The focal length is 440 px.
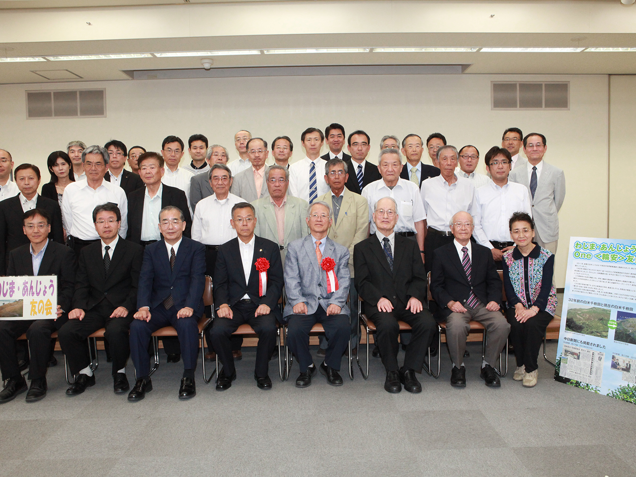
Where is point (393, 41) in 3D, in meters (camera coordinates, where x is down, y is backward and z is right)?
(-2.50, -5.59, 0.96)

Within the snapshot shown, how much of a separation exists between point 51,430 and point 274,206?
238cm

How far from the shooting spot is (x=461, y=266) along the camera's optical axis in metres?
3.71

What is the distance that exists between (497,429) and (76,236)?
3713mm

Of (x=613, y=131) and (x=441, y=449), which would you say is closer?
(x=441, y=449)

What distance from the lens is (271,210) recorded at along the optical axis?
407 cm

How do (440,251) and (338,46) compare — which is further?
(338,46)

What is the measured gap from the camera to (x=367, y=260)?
12.2ft

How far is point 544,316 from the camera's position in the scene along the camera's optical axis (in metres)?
3.54

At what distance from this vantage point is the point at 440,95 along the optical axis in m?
7.18

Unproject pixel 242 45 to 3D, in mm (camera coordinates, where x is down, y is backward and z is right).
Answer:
(-2500, -5716, -986)

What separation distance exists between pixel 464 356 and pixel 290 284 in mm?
1826

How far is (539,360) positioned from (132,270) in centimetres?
368

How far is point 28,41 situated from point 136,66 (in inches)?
58.3

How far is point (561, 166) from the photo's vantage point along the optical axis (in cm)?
730

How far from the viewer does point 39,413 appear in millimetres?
3095

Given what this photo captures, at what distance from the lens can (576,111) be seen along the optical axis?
7244mm

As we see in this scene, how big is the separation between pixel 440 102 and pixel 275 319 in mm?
5200

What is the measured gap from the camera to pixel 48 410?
3.14 metres

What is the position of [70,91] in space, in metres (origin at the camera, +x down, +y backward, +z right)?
(-2.40, -7.22, -4.06)

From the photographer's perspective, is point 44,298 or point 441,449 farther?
point 44,298

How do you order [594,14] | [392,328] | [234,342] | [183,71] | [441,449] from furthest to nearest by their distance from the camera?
[183,71]
[594,14]
[234,342]
[392,328]
[441,449]

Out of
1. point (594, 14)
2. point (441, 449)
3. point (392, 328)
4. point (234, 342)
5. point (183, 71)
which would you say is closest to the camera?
point (441, 449)
